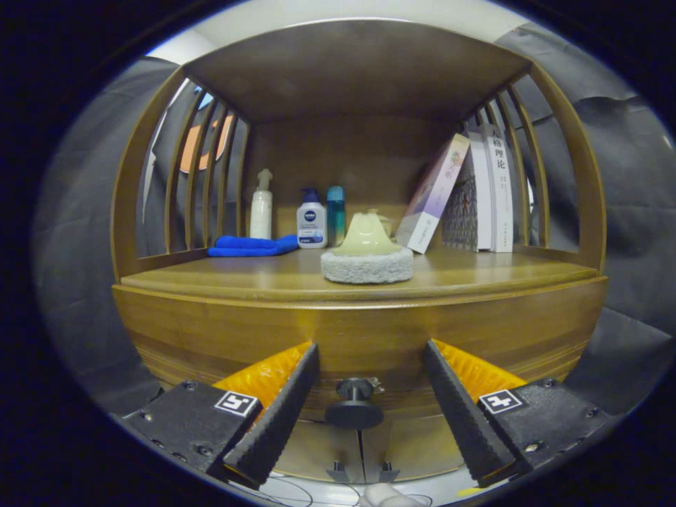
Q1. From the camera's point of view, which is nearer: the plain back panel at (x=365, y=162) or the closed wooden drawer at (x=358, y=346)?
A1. closed wooden drawer

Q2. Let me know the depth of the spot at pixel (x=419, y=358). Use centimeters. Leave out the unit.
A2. 13.3

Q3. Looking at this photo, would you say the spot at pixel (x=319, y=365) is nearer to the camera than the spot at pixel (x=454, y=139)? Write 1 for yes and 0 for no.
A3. 1

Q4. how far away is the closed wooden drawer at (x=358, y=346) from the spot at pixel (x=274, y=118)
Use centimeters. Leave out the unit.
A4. 58.3

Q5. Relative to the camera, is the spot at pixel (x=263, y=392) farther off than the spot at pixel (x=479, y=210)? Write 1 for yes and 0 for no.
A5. 0

